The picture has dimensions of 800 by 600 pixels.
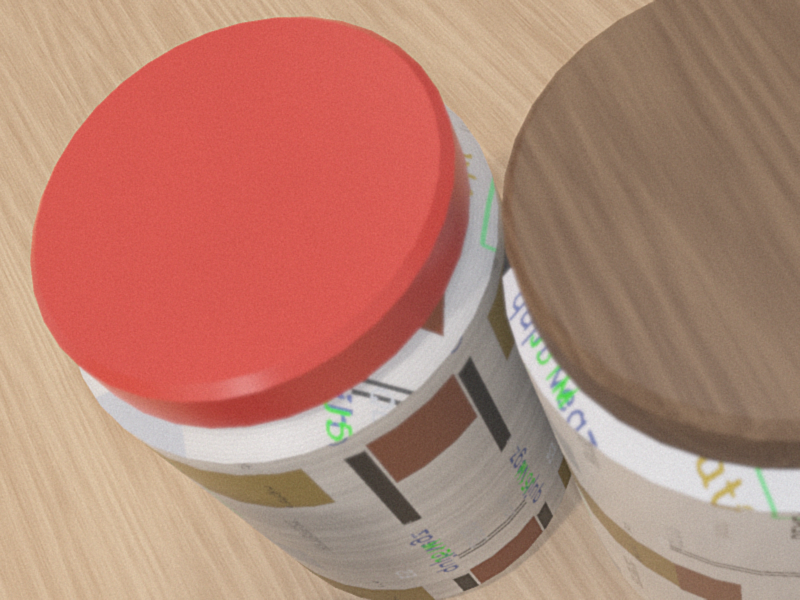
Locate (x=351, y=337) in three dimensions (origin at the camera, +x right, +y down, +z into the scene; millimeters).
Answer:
(-7, 6, 165)

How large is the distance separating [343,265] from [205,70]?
5.3 cm

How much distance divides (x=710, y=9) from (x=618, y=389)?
0.210ft

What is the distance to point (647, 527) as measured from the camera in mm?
184

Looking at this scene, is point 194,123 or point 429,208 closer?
point 429,208

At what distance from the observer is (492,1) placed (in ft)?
1.157

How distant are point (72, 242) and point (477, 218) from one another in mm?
69

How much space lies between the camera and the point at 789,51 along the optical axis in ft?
0.533

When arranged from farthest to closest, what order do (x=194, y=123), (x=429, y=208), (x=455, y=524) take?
1. (x=455, y=524)
2. (x=194, y=123)
3. (x=429, y=208)

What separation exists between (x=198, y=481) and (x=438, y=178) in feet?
0.243

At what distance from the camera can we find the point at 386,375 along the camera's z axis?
0.583ft

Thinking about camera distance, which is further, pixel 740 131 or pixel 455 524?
pixel 455 524

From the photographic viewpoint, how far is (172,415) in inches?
6.94

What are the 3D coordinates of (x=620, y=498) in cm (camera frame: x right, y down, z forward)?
(3.6, 3.2, 17.9)

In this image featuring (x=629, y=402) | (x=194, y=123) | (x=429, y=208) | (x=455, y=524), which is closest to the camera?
(x=629, y=402)

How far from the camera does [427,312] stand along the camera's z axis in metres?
0.176

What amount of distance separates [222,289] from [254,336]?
1.1cm

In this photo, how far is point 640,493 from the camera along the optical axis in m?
0.168

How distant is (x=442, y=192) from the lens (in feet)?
0.566

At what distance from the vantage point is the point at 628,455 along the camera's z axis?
0.160m

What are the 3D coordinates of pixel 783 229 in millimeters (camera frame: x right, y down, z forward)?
(52, -9, 149)

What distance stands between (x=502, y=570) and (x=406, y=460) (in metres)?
0.077
